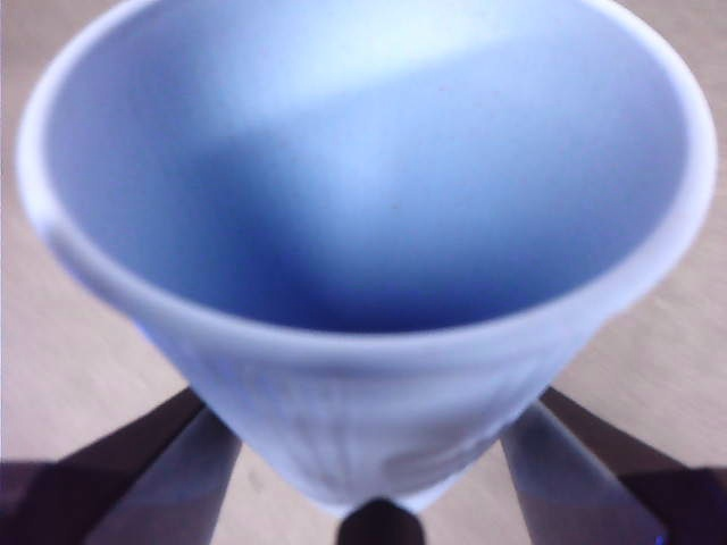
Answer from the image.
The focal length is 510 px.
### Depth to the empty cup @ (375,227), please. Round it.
13cm.

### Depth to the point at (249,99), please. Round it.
10cm.

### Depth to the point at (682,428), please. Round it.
34cm.

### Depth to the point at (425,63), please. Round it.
10cm.

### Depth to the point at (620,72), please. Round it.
8cm.

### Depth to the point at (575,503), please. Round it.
9cm.

